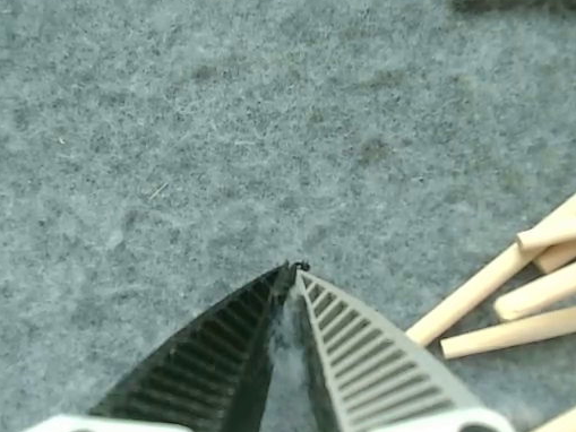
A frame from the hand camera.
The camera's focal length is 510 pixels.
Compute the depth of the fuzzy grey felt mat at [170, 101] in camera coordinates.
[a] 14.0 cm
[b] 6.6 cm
a
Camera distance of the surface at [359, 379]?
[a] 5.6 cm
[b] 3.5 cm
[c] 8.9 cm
c
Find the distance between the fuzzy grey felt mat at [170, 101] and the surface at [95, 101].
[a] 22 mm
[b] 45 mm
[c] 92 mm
a
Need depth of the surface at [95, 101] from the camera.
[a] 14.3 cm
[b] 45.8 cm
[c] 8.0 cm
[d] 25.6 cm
a
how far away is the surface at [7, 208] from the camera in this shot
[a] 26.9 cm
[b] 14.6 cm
b
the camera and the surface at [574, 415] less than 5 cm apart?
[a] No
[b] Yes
a
